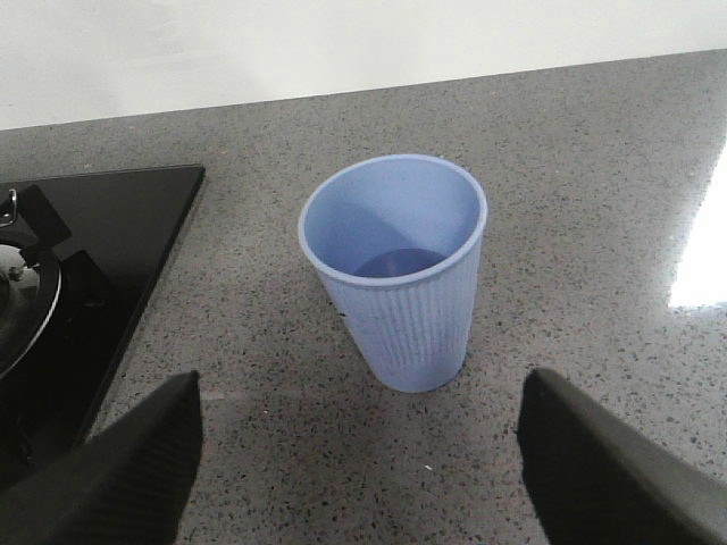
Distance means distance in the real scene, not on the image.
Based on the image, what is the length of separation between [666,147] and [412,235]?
228 millimetres

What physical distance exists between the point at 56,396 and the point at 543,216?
1.067 feet

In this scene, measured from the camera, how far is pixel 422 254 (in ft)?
0.99

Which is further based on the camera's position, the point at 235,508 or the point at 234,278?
the point at 234,278

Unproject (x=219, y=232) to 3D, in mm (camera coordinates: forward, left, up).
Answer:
(422, 112, 22)

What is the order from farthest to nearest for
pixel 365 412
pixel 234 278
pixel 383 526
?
pixel 234 278 → pixel 365 412 → pixel 383 526

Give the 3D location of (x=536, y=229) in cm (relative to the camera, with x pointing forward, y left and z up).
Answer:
(36.8, -11.2, 2.0)

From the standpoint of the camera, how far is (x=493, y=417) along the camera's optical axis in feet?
0.93

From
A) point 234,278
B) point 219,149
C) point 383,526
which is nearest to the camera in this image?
point 383,526

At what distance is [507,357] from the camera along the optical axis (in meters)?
0.31

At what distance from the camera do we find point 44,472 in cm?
7.6

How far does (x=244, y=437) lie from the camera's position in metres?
0.30

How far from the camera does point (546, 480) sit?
0.333 feet

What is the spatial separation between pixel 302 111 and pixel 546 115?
21.7 cm

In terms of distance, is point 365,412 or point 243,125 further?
point 243,125

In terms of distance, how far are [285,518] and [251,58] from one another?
402mm

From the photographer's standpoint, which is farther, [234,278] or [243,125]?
[243,125]

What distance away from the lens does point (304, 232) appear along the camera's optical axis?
0.801 feet

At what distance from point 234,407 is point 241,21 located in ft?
1.12

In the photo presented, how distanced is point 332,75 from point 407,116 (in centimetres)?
9.3

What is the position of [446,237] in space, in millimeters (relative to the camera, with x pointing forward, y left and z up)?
(285, -41, 12)

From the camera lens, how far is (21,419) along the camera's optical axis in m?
0.32

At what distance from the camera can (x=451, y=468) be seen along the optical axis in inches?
10.61
